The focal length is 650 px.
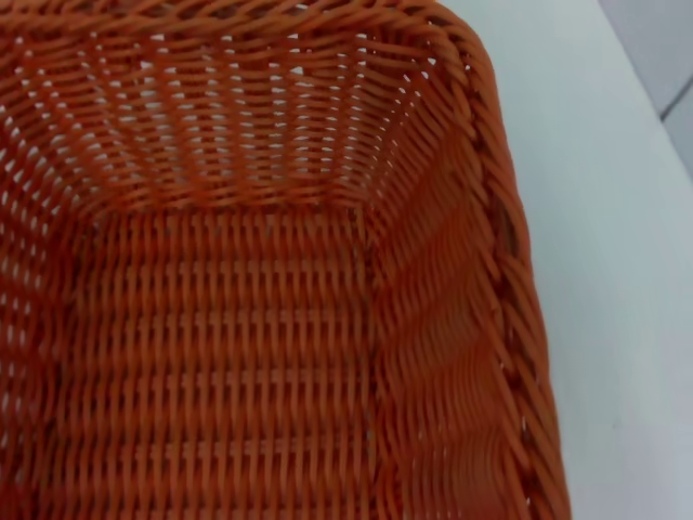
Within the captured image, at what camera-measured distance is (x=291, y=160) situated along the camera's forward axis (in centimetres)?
29.9

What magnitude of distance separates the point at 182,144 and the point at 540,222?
0.604ft

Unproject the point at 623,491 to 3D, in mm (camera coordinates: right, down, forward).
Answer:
(118, 101, 291)

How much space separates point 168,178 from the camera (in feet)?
0.991

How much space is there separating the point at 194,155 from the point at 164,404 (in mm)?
109

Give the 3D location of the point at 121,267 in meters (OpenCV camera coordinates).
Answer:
(-0.106, 0.003, 0.303)

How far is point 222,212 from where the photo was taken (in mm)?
319

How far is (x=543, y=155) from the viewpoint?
1.196 feet

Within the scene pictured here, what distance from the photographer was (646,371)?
0.316m

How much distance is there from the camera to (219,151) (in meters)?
0.290

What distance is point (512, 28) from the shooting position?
15.61 inches

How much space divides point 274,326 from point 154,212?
0.082 meters

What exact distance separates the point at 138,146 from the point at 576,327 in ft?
0.722

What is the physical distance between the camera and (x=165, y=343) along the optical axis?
0.292 m

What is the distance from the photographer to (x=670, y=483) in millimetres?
295

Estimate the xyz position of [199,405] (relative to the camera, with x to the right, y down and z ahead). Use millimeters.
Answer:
(-66, 62, 281)

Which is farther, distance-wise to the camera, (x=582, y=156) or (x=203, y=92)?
(x=582, y=156)

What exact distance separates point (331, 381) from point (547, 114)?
7.92 inches

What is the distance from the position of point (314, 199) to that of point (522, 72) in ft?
0.517
